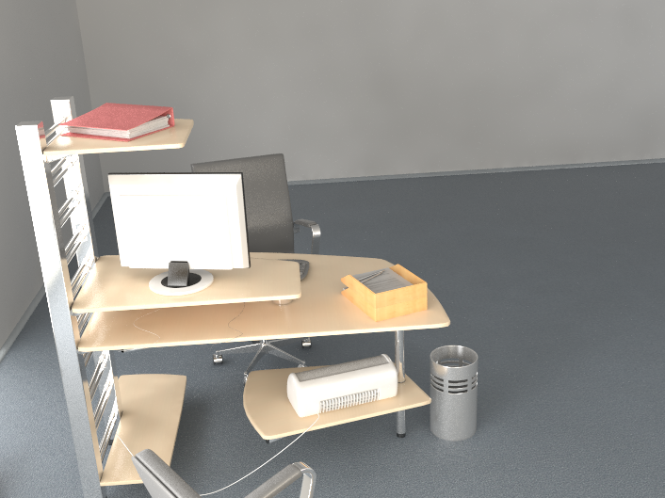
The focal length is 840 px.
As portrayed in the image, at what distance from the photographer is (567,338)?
4.55m

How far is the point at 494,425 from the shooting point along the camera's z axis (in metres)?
3.78

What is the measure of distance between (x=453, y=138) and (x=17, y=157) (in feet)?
12.8

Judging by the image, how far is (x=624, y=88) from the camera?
297 inches

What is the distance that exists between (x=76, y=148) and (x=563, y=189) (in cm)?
513

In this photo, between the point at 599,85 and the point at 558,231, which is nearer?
the point at 558,231

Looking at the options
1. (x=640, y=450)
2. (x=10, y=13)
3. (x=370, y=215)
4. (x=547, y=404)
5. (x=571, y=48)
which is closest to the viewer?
(x=640, y=450)

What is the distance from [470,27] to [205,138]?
8.23 ft

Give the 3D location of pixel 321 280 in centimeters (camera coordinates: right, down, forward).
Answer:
(-5, 13, 358)

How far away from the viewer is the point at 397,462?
3.55 meters

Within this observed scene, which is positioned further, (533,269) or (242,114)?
(242,114)

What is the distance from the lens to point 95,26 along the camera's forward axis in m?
7.06

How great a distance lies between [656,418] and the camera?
3.78 metres

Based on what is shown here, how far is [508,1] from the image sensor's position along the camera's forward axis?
720 centimetres

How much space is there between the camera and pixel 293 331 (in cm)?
312

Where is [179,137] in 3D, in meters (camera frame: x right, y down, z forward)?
(-0.53, -0.39, 2.91)

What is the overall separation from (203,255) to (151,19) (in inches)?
177

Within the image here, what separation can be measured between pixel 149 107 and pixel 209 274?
67 cm

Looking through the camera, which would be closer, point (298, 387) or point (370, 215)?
point (298, 387)

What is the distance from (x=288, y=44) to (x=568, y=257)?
3.10m

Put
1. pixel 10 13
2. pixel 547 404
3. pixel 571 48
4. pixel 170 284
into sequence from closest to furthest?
pixel 170 284
pixel 547 404
pixel 10 13
pixel 571 48

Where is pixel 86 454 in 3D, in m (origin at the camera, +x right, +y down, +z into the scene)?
(-0.96, 0.80, 3.23)

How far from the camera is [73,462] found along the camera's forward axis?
365 cm
